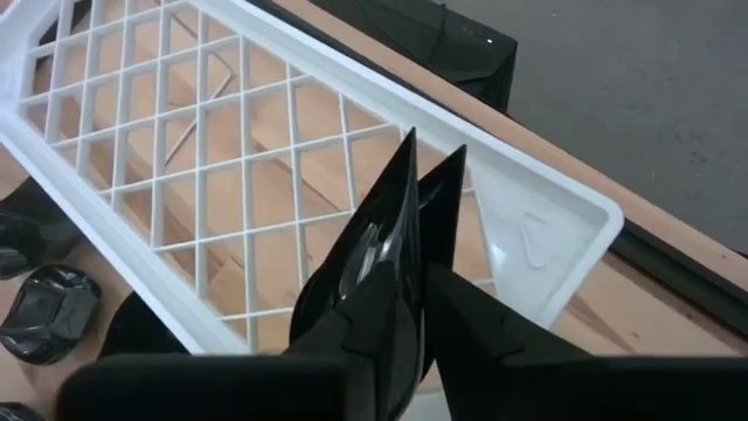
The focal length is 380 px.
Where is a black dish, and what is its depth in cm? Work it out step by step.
Pixel: (50, 313)
Edge pixels: (24, 361), (74, 269)
Size in pixels = sqrt((74 - 24)**2 + (361 - 269)**2) = 105 px
Physical size ~ 8.6 cm
Depth = focal length * physical size / size in pixels = 380 * 8.6 / 105 = 31.1 cm
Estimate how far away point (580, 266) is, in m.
0.122
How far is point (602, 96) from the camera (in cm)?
103.5
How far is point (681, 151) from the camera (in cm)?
95.9
